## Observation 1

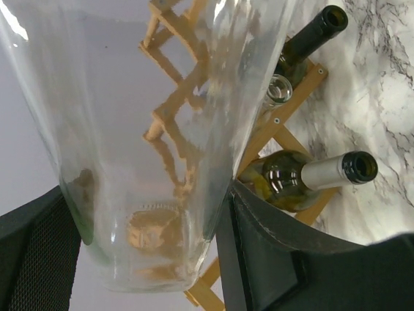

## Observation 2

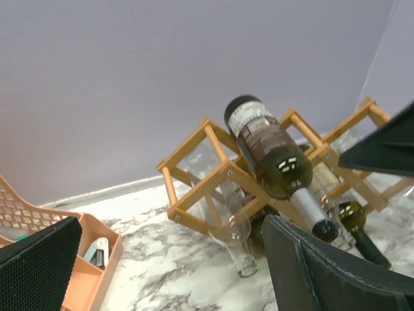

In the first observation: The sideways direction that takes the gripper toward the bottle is right.
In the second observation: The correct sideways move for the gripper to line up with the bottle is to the right.
